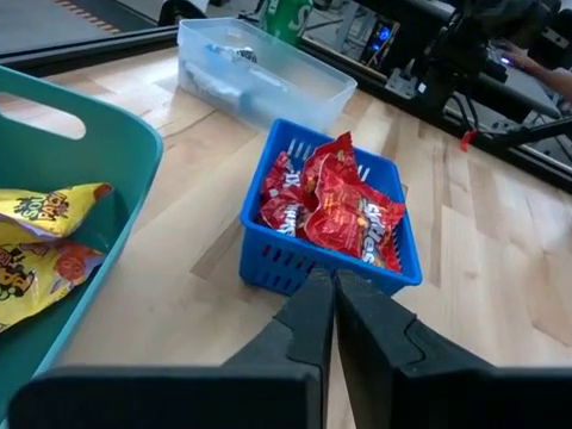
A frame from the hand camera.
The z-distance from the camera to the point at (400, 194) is 298 millimeters.
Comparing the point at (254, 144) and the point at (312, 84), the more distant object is the point at (312, 84).
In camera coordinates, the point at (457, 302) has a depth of 315 millimeters.
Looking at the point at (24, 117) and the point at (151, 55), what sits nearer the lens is the point at (24, 117).
